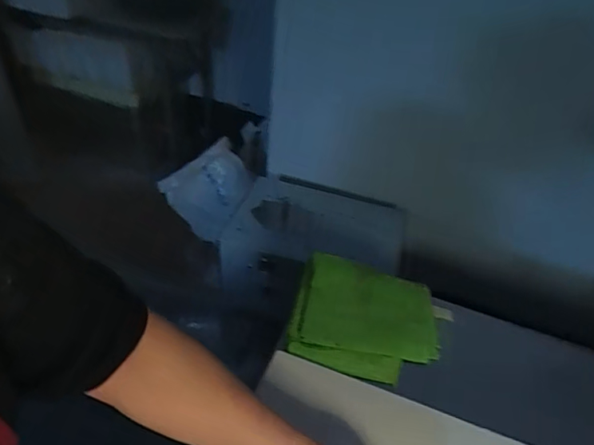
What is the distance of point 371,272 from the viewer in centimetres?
76.0

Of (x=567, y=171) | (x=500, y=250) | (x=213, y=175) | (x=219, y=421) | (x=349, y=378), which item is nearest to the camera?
(x=219, y=421)

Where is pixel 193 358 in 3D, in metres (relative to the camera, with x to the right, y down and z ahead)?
(-0.084, 0.110, 0.374)

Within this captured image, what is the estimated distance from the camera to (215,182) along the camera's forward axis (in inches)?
68.73

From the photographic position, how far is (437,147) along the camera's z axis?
3.425 ft

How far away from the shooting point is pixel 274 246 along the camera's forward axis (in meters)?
1.18

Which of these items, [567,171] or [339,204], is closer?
[567,171]

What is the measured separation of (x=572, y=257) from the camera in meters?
1.36

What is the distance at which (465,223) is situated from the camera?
137.2cm

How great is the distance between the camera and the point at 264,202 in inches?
50.08

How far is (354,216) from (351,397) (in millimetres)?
722

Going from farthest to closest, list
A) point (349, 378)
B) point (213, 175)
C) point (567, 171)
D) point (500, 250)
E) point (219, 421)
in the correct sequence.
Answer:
point (213, 175) → point (500, 250) → point (567, 171) → point (349, 378) → point (219, 421)

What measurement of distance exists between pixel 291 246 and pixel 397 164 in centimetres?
34.5

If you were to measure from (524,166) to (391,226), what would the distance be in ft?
1.20

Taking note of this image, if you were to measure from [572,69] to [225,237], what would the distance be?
2.806 feet

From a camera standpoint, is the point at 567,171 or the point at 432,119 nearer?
the point at 432,119

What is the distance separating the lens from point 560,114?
0.86 meters

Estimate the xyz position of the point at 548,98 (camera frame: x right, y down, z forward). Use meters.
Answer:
(0.428, -0.212, 0.788)

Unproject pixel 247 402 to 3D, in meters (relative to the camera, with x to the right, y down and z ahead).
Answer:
(-0.042, 0.152, 0.390)

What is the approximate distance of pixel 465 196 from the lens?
4.077 ft

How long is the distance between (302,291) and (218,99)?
1.87 metres

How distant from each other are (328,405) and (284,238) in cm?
63.4
